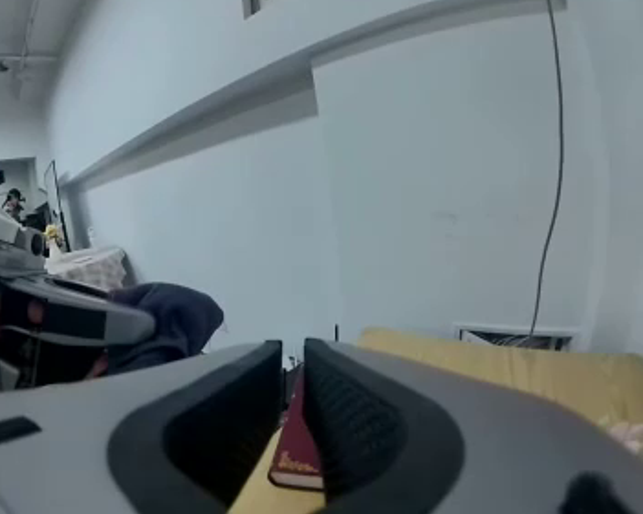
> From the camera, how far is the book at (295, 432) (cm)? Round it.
About 37 centimetres
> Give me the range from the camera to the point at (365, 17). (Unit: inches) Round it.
About 20 inches
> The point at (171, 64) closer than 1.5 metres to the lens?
Yes
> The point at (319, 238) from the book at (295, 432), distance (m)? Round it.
About 0.67 metres
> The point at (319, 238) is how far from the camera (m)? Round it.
About 0.97 metres
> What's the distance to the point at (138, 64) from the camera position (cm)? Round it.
About 102 centimetres
